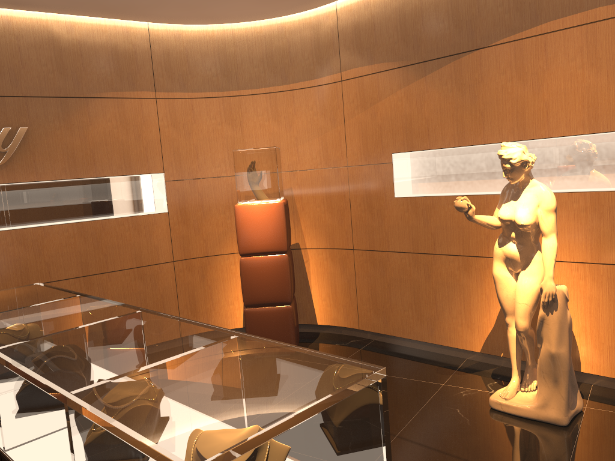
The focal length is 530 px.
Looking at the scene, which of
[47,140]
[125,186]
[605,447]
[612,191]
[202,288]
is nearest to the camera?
[605,447]

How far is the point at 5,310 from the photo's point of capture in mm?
2456

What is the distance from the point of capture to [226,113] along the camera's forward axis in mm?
5616

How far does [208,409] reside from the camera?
122 cm

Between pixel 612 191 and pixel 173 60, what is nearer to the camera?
pixel 612 191

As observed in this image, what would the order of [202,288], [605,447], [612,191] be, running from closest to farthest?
[605,447] < [612,191] < [202,288]

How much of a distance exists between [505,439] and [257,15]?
168 inches

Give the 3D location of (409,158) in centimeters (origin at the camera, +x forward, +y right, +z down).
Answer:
(477, 91, -65)

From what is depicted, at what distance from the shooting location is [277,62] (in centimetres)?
552

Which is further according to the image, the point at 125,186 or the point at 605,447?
the point at 125,186

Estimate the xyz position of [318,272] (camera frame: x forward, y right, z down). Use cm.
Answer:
(566, 12, 45)

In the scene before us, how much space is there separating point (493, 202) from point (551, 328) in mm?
1240

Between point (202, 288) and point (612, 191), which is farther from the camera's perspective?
point (202, 288)

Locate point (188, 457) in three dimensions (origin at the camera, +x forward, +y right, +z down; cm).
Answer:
(101, -23, 43)

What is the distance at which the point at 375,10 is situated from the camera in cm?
481

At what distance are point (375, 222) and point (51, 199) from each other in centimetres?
300

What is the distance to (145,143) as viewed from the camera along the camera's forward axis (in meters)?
5.31

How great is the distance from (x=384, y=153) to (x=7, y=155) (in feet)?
10.9

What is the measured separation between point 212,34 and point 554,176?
3.61 metres

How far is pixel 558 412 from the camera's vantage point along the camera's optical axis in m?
3.41

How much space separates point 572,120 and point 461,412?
2.21 metres

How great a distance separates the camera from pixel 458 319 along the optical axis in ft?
15.2

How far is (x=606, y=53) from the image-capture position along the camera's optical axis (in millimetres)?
3580
